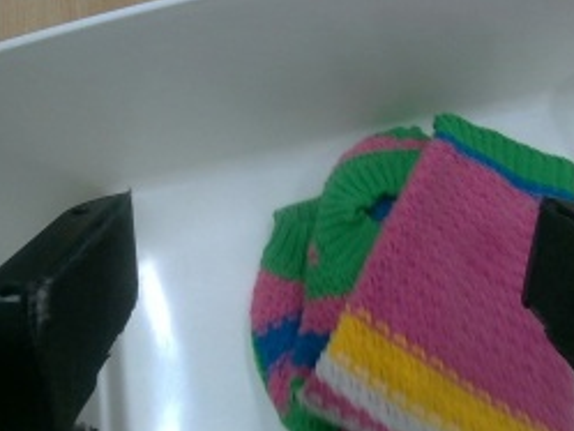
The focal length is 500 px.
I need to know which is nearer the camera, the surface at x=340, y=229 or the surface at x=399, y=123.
The surface at x=340, y=229.

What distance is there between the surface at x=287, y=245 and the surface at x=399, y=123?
Around 0.084 m.

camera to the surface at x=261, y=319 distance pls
Around 0.192 m.

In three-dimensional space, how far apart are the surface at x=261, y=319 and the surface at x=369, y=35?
Around 0.113 m.

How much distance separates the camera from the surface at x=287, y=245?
Around 0.202 m.

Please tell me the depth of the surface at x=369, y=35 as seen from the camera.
Around 0.180 m.

